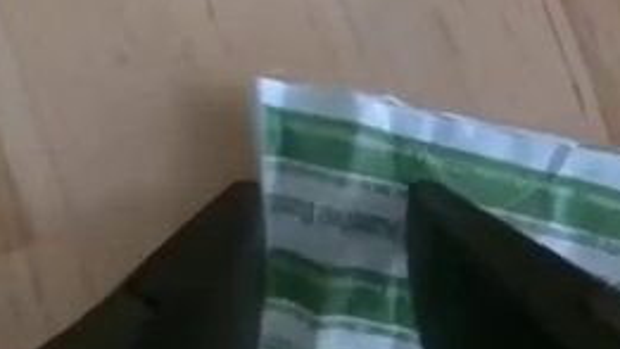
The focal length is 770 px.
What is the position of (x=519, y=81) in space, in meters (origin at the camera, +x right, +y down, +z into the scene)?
(0.030, -0.013, 0.112)

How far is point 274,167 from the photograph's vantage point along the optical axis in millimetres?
105

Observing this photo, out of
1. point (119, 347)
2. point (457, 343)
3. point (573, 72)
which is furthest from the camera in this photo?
point (573, 72)

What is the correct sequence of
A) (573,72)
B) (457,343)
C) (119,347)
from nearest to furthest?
(119,347), (457,343), (573,72)

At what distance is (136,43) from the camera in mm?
105

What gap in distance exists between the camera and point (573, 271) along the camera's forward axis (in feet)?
0.262

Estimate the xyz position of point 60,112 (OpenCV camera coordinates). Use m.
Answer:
(-0.034, -0.008, 0.104)

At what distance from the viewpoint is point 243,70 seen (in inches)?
4.20

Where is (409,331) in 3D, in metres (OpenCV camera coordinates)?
(0.013, 0.021, 0.111)

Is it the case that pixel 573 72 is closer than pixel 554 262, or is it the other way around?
pixel 554 262

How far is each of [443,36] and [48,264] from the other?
6.3 centimetres

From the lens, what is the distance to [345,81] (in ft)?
0.356

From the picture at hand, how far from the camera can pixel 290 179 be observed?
10.5 centimetres

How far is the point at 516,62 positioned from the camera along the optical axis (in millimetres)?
112

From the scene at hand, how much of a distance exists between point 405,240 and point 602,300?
40 mm

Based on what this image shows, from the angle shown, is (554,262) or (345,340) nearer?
(554,262)

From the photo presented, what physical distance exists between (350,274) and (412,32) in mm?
35

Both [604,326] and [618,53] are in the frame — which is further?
[618,53]

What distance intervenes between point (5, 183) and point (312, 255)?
1.69 inches

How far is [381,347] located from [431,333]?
0.012m

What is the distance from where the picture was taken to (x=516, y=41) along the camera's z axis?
0.111 meters

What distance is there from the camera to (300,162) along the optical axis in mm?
105
